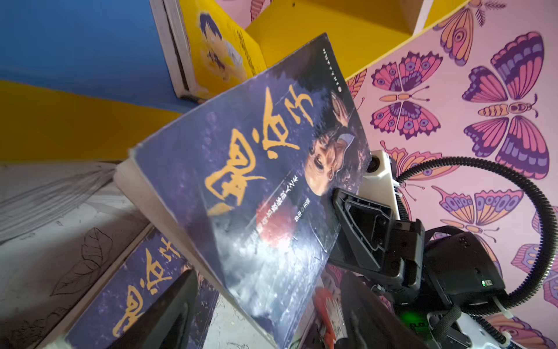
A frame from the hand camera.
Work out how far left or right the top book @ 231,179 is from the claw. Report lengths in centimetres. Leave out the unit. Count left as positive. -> +1.8
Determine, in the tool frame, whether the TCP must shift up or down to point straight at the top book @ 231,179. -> up
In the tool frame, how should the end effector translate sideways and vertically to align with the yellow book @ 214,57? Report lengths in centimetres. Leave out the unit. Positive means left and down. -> (+6.5, -9.6)
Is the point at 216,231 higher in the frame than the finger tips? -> Yes.
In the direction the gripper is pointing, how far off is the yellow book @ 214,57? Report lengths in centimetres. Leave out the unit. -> 22.3
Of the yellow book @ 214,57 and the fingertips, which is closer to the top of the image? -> The yellow book @ 214,57.
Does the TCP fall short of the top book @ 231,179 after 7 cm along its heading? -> No.
